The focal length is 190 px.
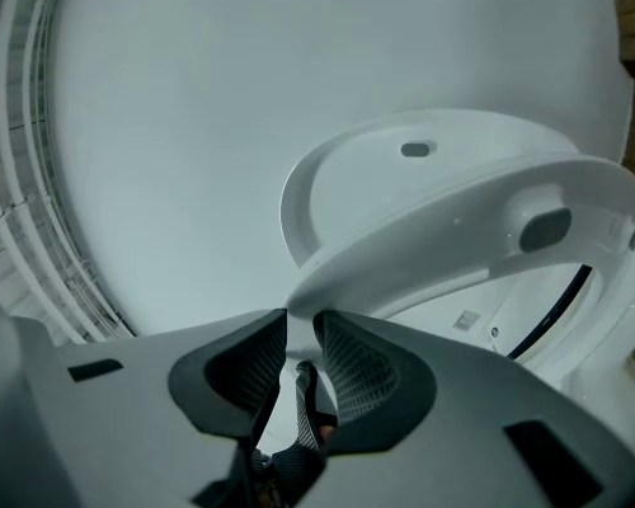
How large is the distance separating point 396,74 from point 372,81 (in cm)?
4.3

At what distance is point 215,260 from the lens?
20.03 inches

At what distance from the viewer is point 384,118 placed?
0.739 feet

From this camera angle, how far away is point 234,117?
0.292 meters

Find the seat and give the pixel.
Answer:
(478,211)

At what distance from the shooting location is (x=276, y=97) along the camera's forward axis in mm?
260

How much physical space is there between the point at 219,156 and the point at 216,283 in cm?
38.3

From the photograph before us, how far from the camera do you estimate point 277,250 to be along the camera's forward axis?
0.436 metres

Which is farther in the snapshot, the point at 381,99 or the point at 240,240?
the point at 240,240

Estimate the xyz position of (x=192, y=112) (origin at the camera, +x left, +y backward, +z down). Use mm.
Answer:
(272, -296, -296)

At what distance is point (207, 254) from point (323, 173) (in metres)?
0.406

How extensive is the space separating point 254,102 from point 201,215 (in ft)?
1.008

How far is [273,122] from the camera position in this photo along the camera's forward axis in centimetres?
28.6

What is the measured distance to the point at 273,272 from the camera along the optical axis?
0.477 meters

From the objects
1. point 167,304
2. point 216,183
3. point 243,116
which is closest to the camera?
point 243,116

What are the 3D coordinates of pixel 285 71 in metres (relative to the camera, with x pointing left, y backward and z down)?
(0.053, -0.232, -0.303)

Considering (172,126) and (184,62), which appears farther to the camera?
(172,126)

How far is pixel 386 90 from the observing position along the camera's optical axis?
228 millimetres
